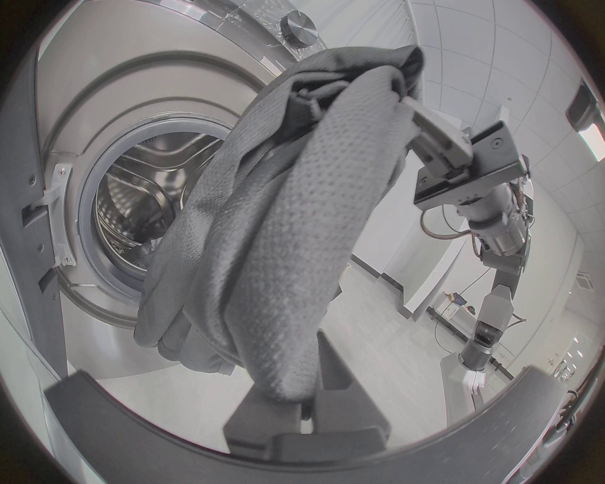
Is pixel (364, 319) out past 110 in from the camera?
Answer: no
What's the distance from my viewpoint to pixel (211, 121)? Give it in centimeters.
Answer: 15.5
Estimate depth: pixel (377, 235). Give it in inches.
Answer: 91.7
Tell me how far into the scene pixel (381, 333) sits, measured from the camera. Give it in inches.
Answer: 41.4
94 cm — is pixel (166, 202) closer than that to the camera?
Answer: yes
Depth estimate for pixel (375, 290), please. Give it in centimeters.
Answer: 181.2
